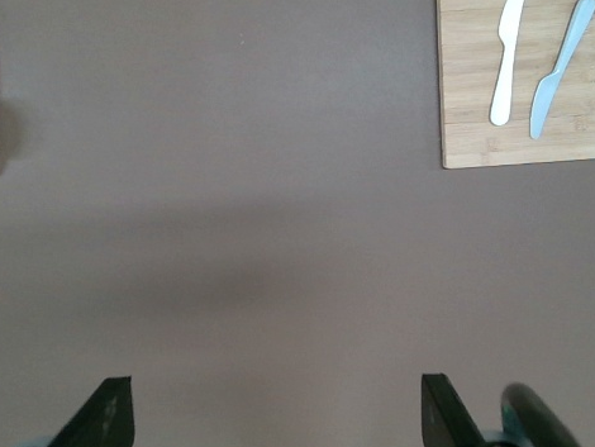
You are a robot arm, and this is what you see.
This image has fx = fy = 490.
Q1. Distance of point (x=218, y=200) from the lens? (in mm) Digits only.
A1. 626

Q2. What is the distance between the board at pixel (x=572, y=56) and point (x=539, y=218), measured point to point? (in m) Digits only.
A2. 0.201

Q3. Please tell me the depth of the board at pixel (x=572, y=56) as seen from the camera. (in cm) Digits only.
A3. 56.8

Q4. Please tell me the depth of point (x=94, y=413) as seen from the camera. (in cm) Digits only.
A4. 12.8

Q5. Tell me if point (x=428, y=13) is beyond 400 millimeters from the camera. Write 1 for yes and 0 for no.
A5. 1

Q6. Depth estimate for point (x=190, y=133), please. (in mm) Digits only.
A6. 611

